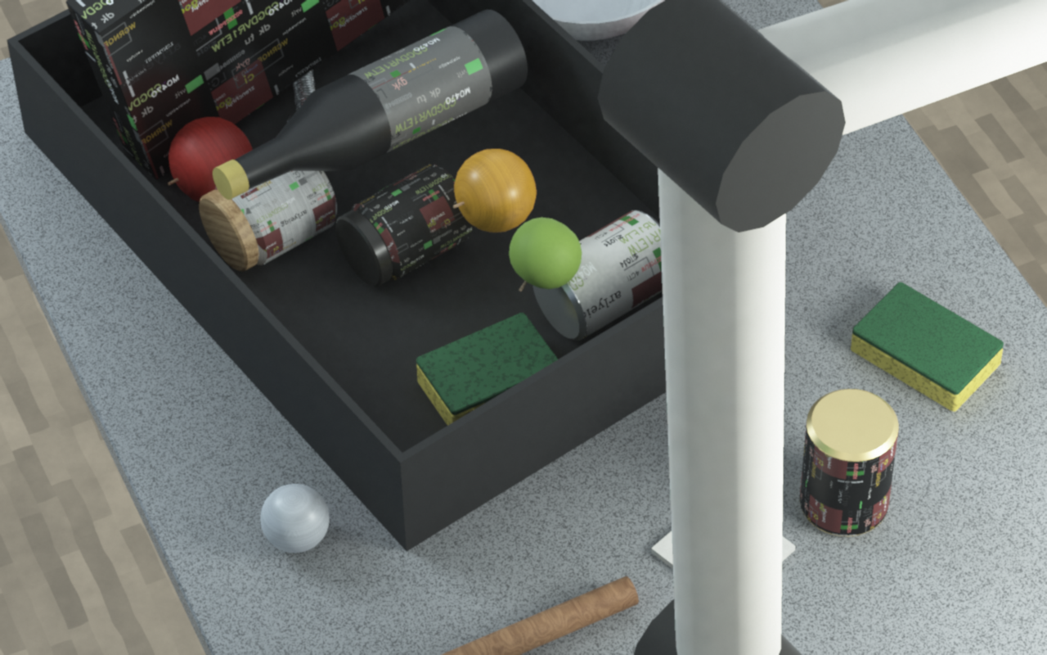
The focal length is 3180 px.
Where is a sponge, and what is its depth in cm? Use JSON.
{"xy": [482, 366], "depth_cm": 269.4}
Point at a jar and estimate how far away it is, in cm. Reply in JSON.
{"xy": [268, 218], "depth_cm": 275.7}
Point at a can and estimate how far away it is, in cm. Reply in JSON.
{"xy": [848, 462], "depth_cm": 253.6}
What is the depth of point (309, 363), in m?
2.588
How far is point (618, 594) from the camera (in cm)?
255.4
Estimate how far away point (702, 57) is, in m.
1.849
